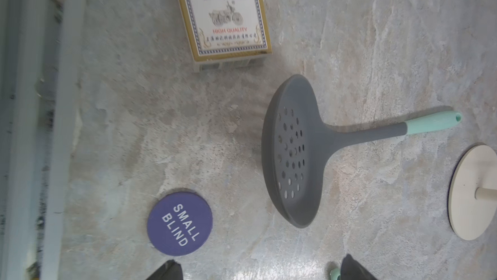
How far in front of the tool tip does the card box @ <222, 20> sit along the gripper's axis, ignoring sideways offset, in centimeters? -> The card box @ <222, 20> is 9.7 cm ahead.
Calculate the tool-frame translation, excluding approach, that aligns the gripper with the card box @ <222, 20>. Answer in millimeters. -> Aligning the claw with the card box @ <222, 20> in the gripper's frame takes 28 mm to the left and 110 mm up.
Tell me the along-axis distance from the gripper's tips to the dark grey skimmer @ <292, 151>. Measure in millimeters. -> Estimated 65 mm.
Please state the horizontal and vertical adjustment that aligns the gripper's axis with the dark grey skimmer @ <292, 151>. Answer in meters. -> Move the gripper 0.022 m to the right and 0.029 m up.
